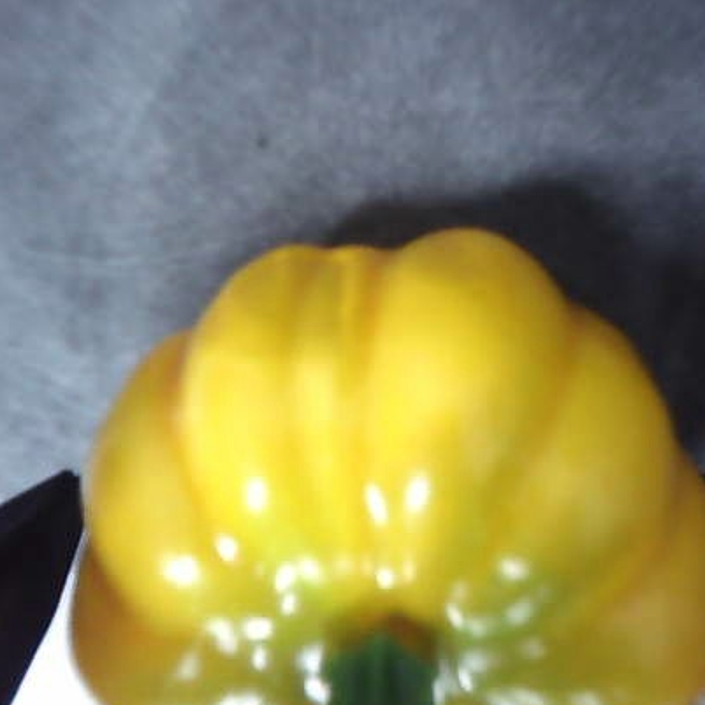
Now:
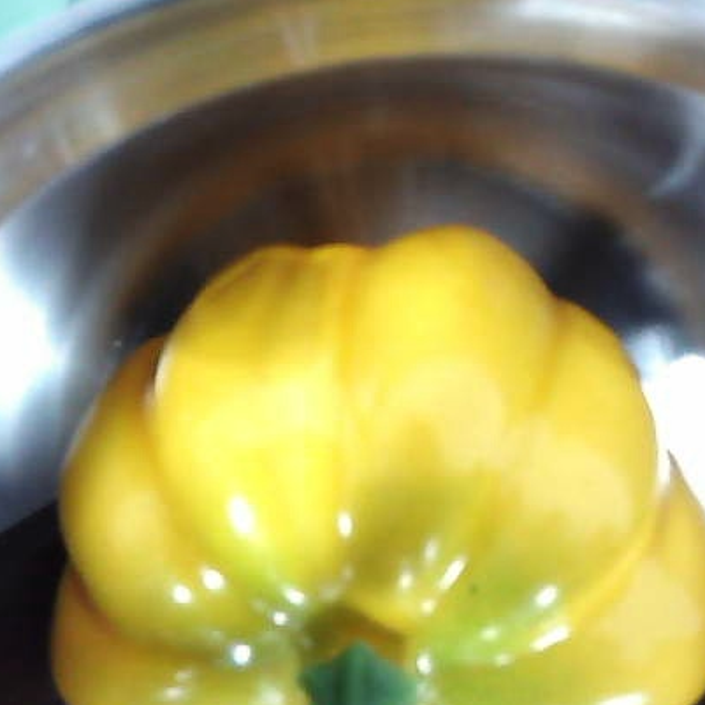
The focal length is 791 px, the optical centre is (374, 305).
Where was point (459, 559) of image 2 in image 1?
moved
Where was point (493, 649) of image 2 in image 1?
moved
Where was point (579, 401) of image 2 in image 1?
moved
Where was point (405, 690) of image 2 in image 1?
moved
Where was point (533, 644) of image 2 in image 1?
moved
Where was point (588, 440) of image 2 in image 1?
moved
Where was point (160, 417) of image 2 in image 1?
moved
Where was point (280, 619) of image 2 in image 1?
moved
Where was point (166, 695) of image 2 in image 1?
moved
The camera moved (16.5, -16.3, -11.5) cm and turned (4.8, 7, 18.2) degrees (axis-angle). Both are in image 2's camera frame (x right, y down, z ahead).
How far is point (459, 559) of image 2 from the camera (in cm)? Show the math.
Match in image 1: it moved, so can't triangulate
Depth ≈ 6.6 cm
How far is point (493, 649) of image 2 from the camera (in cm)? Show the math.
Match in image 1: it moved, so can't triangulate
Depth ≈ 6.7 cm
